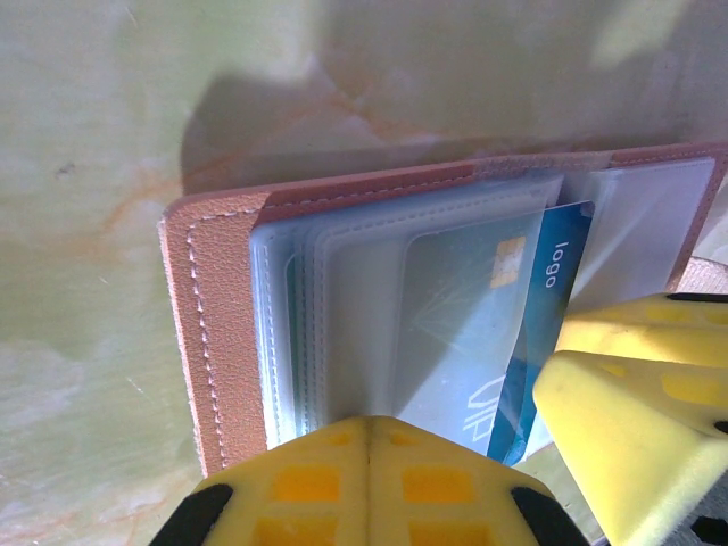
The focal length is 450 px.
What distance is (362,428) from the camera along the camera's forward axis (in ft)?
0.275

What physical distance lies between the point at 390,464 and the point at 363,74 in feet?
0.207

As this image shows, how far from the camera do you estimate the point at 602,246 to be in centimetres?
11.6

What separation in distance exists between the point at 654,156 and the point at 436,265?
0.077 m

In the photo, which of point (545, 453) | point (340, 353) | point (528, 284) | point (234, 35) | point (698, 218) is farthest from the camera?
point (545, 453)

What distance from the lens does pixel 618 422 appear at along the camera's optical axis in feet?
0.289

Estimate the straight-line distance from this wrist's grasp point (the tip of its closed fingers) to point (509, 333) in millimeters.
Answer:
38

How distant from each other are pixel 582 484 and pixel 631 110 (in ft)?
0.301

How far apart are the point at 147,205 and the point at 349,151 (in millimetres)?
34

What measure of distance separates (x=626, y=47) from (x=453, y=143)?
0.172 feet

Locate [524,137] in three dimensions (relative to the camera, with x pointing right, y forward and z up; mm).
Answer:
(35, 98, 30)

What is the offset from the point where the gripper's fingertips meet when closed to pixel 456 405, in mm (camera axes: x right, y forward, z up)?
(21, 13, -2)

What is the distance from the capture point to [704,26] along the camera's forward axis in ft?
0.375

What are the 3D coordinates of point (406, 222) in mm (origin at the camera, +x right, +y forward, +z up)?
(7, 78, 9)

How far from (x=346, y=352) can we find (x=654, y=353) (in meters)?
0.083

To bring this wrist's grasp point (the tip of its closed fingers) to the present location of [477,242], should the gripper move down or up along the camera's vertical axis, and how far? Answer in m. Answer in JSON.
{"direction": "up", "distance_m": 0.036}

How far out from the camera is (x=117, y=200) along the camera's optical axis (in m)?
0.062

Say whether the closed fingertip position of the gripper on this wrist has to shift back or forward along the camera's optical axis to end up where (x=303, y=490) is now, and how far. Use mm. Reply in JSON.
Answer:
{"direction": "back", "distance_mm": 30}

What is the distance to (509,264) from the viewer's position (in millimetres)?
96

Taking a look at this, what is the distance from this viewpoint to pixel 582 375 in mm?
97

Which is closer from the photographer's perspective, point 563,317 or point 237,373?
point 237,373

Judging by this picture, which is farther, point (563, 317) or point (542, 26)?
point (563, 317)

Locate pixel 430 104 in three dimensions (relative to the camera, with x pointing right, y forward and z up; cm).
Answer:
(1.2, 8.2, 3.1)

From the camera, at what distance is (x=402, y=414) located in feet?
0.325

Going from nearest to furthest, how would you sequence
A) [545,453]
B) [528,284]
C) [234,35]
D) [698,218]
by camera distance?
[234,35]
[528,284]
[698,218]
[545,453]

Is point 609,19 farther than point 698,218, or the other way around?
point 698,218

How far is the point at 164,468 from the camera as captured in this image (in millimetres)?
86
